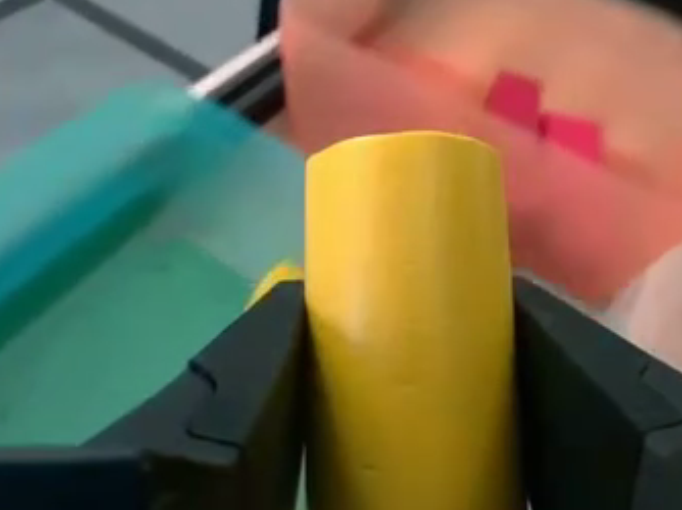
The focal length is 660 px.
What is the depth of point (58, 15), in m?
1.730
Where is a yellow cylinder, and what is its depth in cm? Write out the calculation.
Location: (411, 460)
Endpoints: (315, 347), (511, 346)
Apparent span = √((511 − 315)² + (347 − 346)²) = 196 px
True span ≈ 2.6 cm
Distance from the camera = focal length × true span ÷ apparent span = 660 × 2.6 ÷ 196 = 8.8 cm
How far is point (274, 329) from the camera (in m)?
0.086
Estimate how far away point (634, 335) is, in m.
0.264
